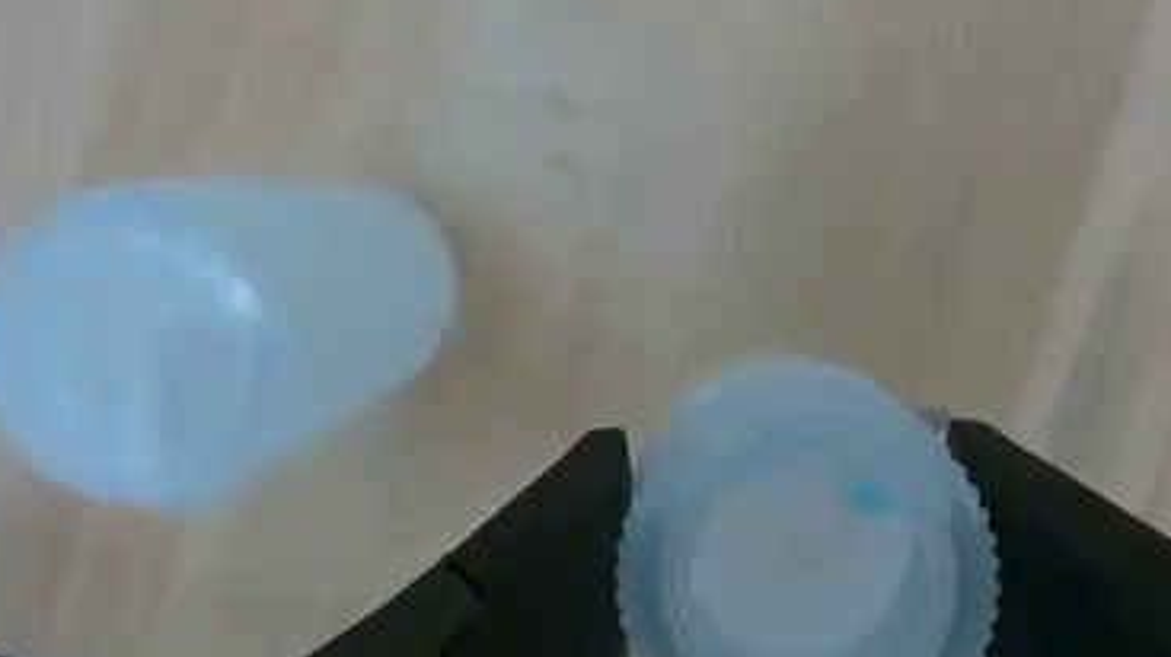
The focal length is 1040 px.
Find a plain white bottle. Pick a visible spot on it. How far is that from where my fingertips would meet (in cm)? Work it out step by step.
Where the fingertips would meet: at (775, 482), depth ≈ 11.0 cm
Plain white bottle: at (212, 339), depth ≈ 9.8 cm
Forward = object depth - fingertip depth = 9.8 - 11.0 = -1.2 cm
Right of the fingertips ≈ -5.4 cm
Down from the fingertips ≈ -1.5 cm
Total distance = √(forward² + right² + down²) = √((-1.2)² + (-5.4)² + (-1.5)²) = 5.7 cm
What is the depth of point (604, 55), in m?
0.15
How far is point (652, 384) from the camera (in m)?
0.15
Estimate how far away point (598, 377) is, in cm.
15.4
